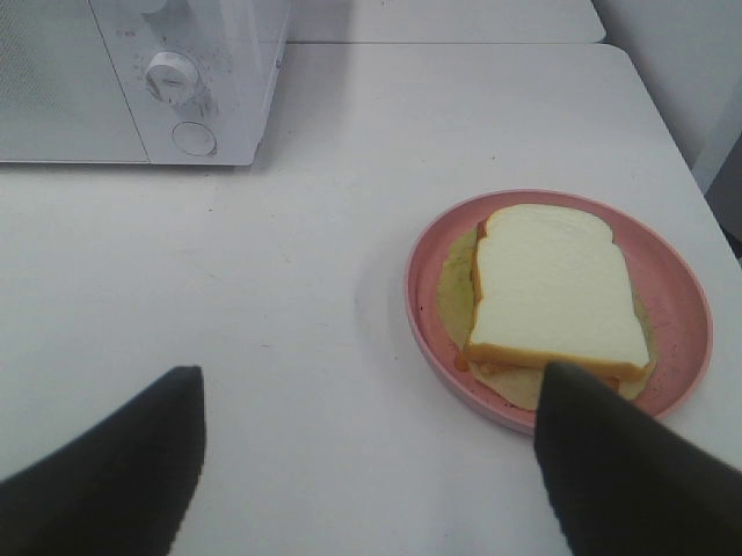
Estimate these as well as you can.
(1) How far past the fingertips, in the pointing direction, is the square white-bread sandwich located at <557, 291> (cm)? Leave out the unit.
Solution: 24.3
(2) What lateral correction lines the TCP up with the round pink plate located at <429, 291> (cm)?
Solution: right by 4.9
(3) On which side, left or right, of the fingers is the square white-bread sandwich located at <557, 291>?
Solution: right
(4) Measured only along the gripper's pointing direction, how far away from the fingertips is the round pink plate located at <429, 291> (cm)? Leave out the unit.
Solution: 28.8
